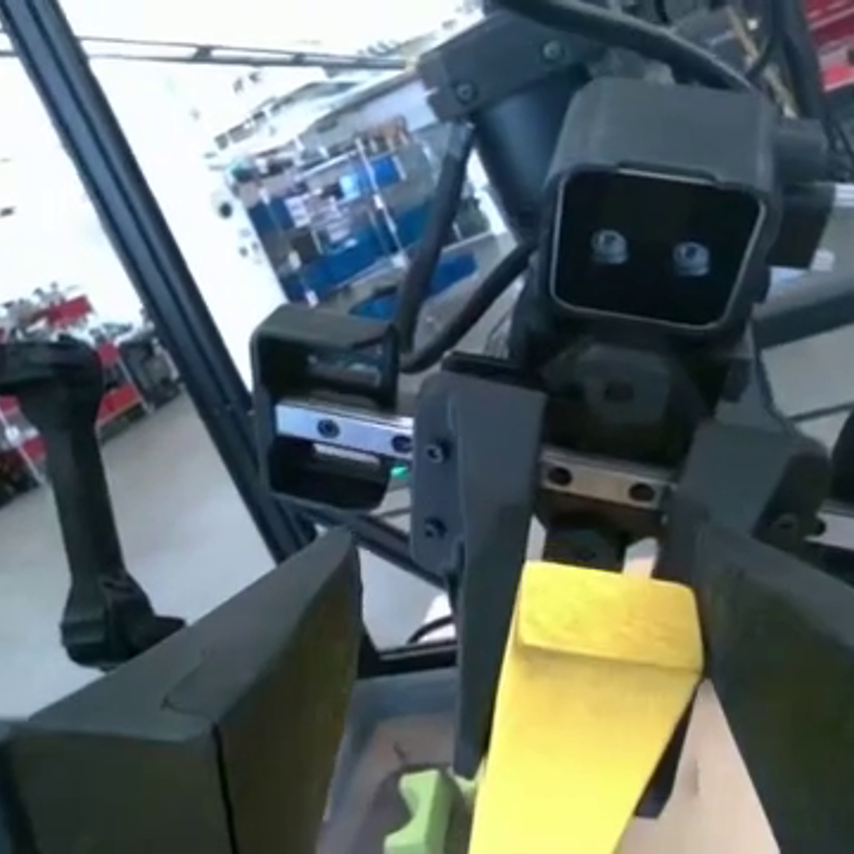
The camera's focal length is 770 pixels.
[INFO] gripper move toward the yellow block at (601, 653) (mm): right 9; down 5; back 13
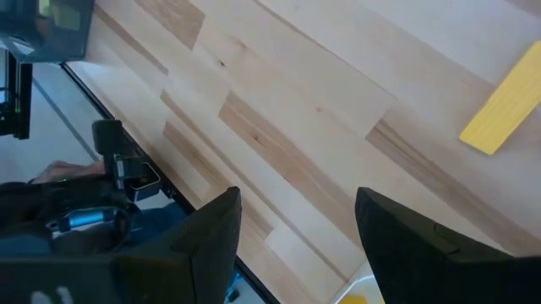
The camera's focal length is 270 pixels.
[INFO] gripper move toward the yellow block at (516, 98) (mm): right 148; up 28; forward 83
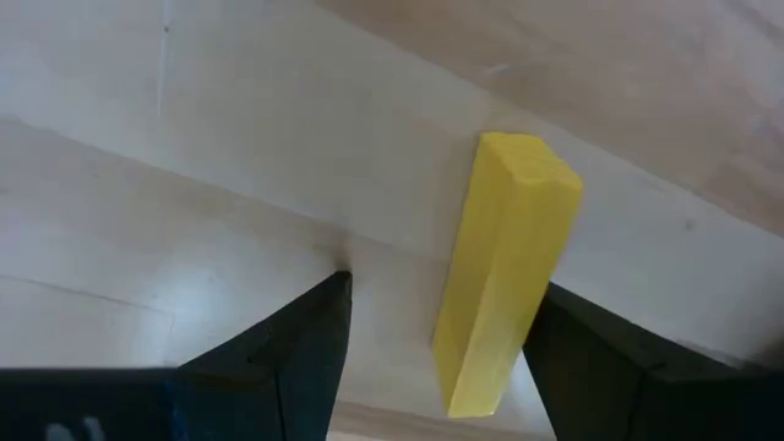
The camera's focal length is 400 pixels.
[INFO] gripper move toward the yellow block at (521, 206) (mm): right 13; up 33; back 25
